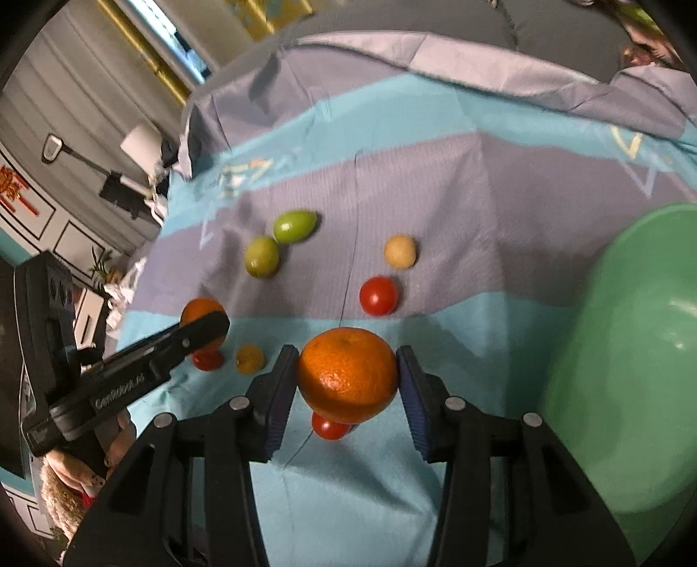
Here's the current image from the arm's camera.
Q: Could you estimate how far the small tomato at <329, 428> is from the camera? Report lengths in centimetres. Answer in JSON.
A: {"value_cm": 15.1}
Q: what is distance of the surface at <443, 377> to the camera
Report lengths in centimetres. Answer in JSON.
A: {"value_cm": 14.4}
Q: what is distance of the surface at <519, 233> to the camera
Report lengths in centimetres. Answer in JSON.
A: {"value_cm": 15.2}
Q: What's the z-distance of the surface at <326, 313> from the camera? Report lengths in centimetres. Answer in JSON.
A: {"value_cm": 21.9}
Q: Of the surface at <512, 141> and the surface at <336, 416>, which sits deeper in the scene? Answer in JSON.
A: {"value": "surface at <512, 141>"}
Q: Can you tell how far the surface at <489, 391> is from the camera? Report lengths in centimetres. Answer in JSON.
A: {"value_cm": 11.6}
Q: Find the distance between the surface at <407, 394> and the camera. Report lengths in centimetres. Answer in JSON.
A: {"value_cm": 9.6}
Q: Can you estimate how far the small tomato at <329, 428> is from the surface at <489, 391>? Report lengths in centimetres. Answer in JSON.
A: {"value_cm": 9.8}
